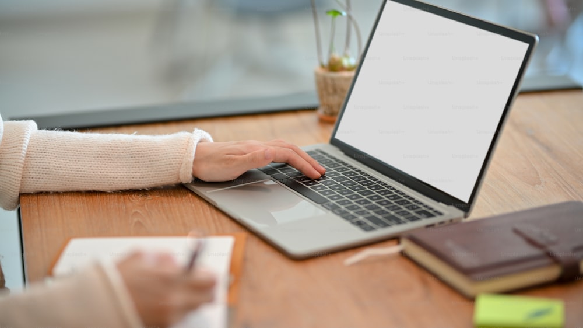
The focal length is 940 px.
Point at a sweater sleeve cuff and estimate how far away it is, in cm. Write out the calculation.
Pixel: (191, 152)
Edges: (182, 182), (202, 130)
Span in the image = √((202 − 182)² + (182 − 130)²) = 56 px
Real span ≈ 7.1 cm
Depth = focal length × real span ÷ span in the image = 940 × 7.1 ÷ 56 = 119.2 cm
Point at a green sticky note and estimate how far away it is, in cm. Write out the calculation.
Pixel: (517, 311)
Edges: (474, 310), (564, 312)
Span in the image = √((564 − 474)² + (312 − 310)²) = 90 px
Real span ≈ 8.6 cm
Depth = focal length × real span ÷ span in the image = 940 × 8.6 ÷ 90 = 89.8 cm
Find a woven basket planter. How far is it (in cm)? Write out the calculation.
Pixel: (332, 91)
Edges: (326, 121), (335, 72)
Span in the image = √((335 − 326)² + (121 − 72)²) = 50 px
Real span ≈ 7.8 cm
Depth = focal length × real span ÷ span in the image = 940 × 7.8 ÷ 50 = 146.6 cm
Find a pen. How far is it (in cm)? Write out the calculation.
Pixel: (195, 254)
Edges: (187, 272), (202, 238)
Span in the image = √((202 − 187)² + (272 − 238)²) = 37 px
Real span ≈ 3.5 cm
Depth = focal length × real span ÷ span in the image = 940 × 3.5 ÷ 37 = 88.9 cm
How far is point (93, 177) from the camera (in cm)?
118.7
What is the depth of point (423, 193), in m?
1.14
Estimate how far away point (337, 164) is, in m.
1.26
